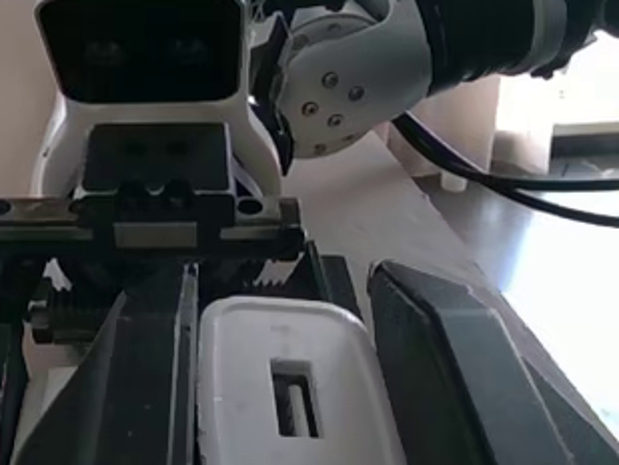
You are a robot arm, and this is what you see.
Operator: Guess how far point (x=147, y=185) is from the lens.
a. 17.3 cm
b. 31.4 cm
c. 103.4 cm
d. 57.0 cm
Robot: a. 17.3 cm
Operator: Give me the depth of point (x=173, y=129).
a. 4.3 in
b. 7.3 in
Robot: b. 7.3 in
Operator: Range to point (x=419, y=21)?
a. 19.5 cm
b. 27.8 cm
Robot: b. 27.8 cm
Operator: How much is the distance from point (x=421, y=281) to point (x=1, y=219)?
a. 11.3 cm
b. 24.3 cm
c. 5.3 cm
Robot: a. 11.3 cm
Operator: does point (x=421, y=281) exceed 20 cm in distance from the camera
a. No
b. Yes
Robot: a. No
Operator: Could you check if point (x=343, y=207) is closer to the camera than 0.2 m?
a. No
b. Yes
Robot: a. No
